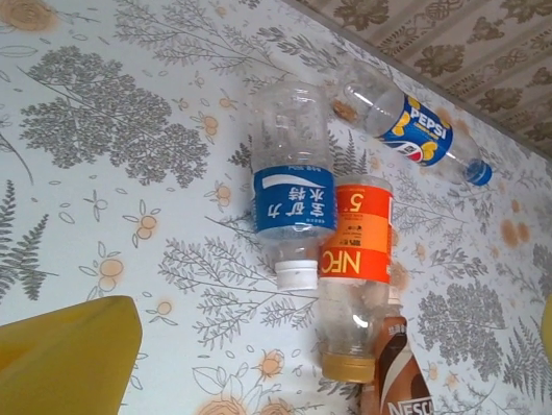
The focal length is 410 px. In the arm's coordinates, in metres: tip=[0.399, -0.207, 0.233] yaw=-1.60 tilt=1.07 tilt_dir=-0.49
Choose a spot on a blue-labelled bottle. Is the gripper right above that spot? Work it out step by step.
Blue-labelled bottle: pixel (293, 162)
Going straight down, the gripper lands at: (119, 344)
Offset right in the image ≈ 0.082 m
Offset up in the image ≈ 0.125 m
Image right, in the arm's axes = (cos(yaw), sin(yaw)) = (cos(-1.60), sin(-1.60)) = (-0.029, -1.000)
Image up, in the arm's axes = (-sin(yaw), cos(yaw)) = (1.000, -0.029)
Move = offset right × image right + offset up × image up = 0.082 × (-0.029, -1.000) + 0.125 × (1.000, -0.029) = (0.123, -0.086) m
Target = tip + move = (0.399, -0.207) + (0.123, -0.086) = (0.522, -0.293) m
Length of the move = √(0.123² + (-0.086)²) = 0.150 m
Lined up (within 0.02 m)? 0.150 ≥ 0.02, so no
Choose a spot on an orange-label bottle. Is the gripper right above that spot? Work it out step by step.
Orange-label bottle: pixel (357, 252)
Going straight down, the gripper lands at: (119, 344)
Offset right in the image ≈ 0.145 m
Offset up in the image ≈ 0.067 m
Image right, in the arm's axes = (cos(yaw), sin(yaw)) = (cos(-1.60), sin(-1.60)) = (-0.029, -1.000)
Image up, in the arm's axes = (-sin(yaw), cos(yaw)) = (1.000, -0.029)
Move = offset right × image right + offset up × image up = 0.145 × (-0.029, -1.000) + 0.067 × (1.000, -0.029) = (0.063, -0.147) m
Target = tip + move = (0.399, -0.207) + (0.063, -0.147) = (0.462, -0.354) m
Length of the move = √(0.063² + (-0.147)²) = 0.160 m
Lined up (within 0.02 m)? 0.160 ≥ 0.02, so no
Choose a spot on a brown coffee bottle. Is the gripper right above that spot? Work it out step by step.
Brown coffee bottle: pixel (399, 391)
Going straight down, the gripper lands at: (119, 344)
Offset right in the image ≈ 0.189 m
Offset up in the image ≈ -0.030 m
Image right, in the arm's axes = (cos(yaw), sin(yaw)) = (cos(-1.60), sin(-1.60)) = (-0.029, -1.000)
Image up, in the arm's axes = (-sin(yaw), cos(yaw)) = (1.000, -0.029)
Move = offset right × image right + offset up × image up = 0.189 × (-0.029, -1.000) + (-0.030) × (1.000, -0.029) = (-0.035, -0.188) m
Target = tip + move = (0.399, -0.207) + (-0.035, -0.188) = (0.364, -0.395) m
Length of the move = √((-0.035)² + (-0.188)²) = 0.191 m
Lined up (within 0.02 m)? 0.191 ≥ 0.02, so no
